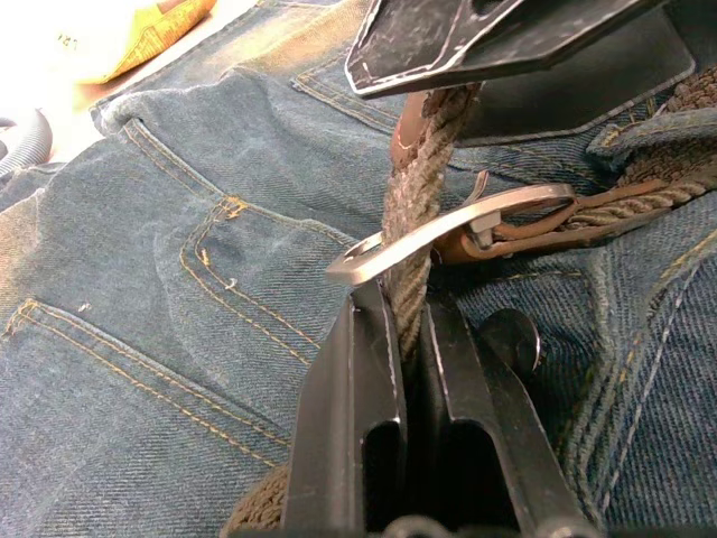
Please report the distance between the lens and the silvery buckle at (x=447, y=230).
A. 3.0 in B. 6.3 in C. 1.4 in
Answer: A.
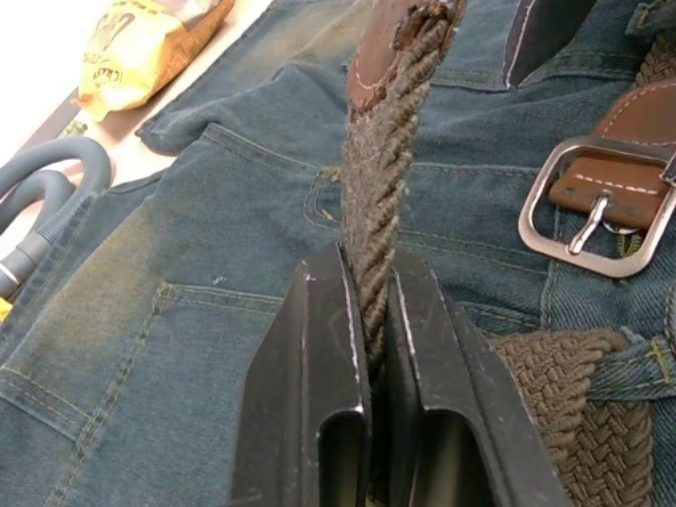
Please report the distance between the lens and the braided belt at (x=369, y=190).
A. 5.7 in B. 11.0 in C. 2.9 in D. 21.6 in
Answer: C.
